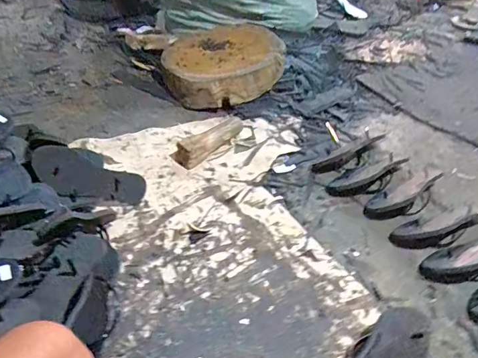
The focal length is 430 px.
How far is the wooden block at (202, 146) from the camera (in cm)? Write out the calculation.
Edges: (175, 161), (239, 118)
Real span ≈ 19.7 cm
Span in the image = √((239 - 175)² + (161 - 118)²) = 77 px
Depth = focal length × real span / span in the image = 430 × 19.7 / 77 = 110.0 cm
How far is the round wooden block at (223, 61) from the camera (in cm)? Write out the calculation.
Edges: (161, 73), (286, 51)
Real span ≈ 39.0 cm
Span in the image = √((286 - 161)² + (73 - 51)²) = 127 px
Depth = focal length × real span / span in the image = 430 × 39.0 / 127 = 132.0 cm
